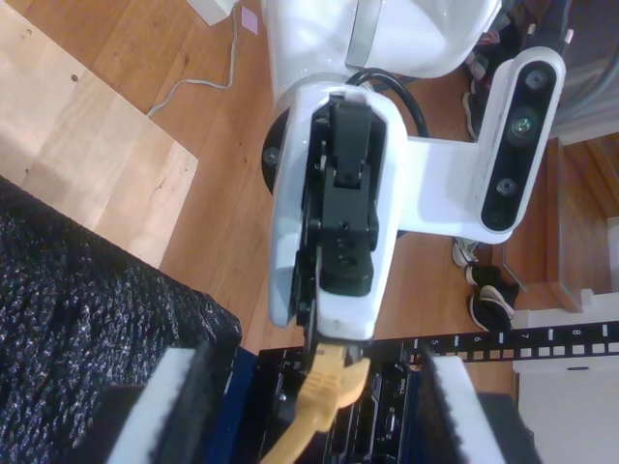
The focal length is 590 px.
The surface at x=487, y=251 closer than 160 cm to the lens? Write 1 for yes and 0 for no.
0
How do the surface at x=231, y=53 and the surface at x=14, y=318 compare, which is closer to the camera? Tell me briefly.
The surface at x=14, y=318 is in front.
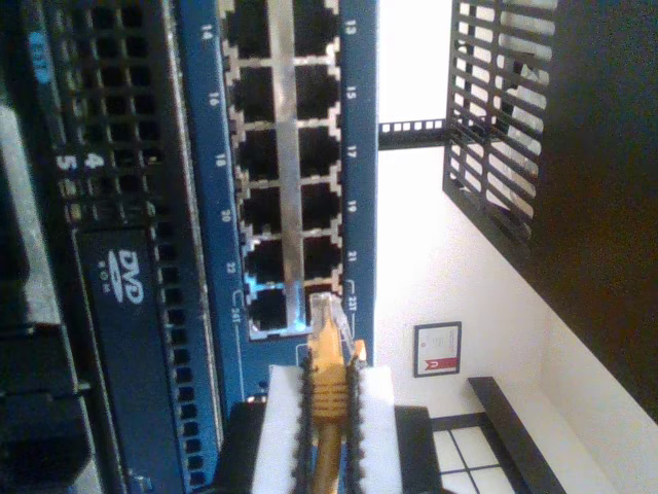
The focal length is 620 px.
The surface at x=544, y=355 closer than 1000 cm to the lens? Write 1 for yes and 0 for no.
1
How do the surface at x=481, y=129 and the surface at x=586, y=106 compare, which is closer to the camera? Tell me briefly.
The surface at x=586, y=106 is in front.
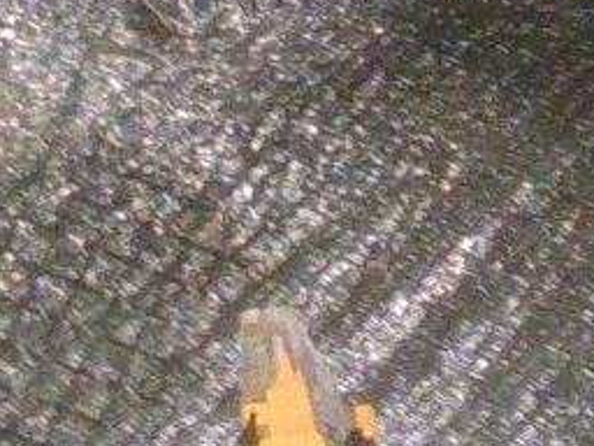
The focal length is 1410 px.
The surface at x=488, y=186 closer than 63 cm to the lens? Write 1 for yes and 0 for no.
1
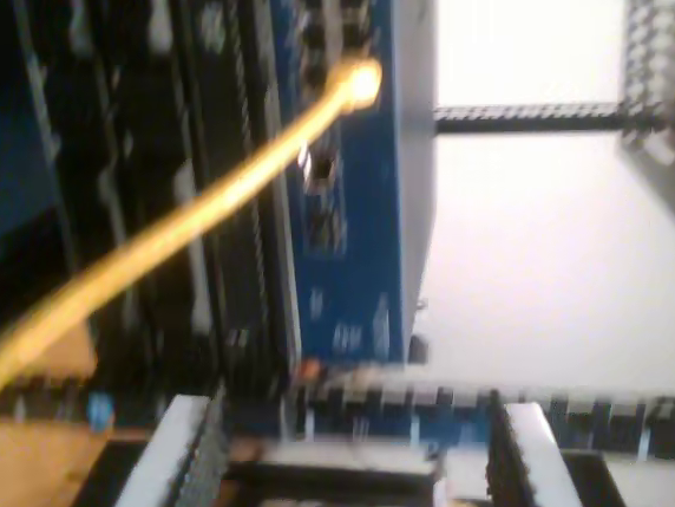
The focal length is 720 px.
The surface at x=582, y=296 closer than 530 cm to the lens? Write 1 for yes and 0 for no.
1
